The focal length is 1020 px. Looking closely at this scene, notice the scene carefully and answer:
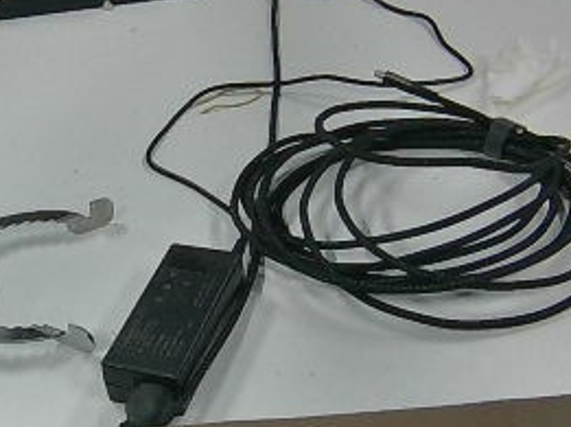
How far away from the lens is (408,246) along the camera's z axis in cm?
61.8

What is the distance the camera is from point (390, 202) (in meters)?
0.660

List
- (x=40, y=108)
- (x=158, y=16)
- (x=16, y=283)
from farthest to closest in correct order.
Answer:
1. (x=158, y=16)
2. (x=40, y=108)
3. (x=16, y=283)

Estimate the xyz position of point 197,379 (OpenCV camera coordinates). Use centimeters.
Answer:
(-4.5, 8.7, 53.0)

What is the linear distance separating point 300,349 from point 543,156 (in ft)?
0.707

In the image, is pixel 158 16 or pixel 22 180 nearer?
pixel 22 180

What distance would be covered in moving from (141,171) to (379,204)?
0.171m

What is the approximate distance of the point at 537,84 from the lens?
76.5cm

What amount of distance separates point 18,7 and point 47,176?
0.287 m

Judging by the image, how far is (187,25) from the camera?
0.894 metres

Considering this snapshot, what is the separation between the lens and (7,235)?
0.661 m

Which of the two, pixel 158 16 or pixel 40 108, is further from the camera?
pixel 158 16

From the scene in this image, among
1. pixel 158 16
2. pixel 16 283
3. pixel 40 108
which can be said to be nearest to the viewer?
pixel 16 283

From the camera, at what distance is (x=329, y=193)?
668mm

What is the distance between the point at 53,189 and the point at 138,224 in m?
0.081

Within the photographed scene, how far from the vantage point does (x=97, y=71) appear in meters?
0.839

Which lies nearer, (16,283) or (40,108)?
(16,283)

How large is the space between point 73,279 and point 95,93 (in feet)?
0.768

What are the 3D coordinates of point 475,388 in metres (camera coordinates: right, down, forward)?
(0.096, 0.089, 0.536)

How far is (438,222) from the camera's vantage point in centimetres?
61.2

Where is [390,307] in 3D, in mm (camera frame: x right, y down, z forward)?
(57, 52, 571)

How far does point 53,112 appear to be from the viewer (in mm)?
788

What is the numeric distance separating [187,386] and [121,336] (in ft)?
0.154
